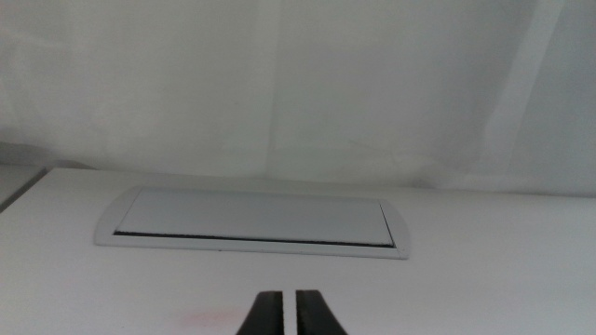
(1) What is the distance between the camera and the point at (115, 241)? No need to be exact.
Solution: 42cm
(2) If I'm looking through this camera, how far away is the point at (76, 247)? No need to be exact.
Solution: 41cm
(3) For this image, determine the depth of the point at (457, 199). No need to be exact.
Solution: 55cm
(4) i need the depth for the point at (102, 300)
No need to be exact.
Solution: 35cm
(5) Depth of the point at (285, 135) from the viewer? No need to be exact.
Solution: 54cm
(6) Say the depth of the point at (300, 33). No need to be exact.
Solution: 47cm
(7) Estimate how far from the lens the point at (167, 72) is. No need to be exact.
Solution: 50cm
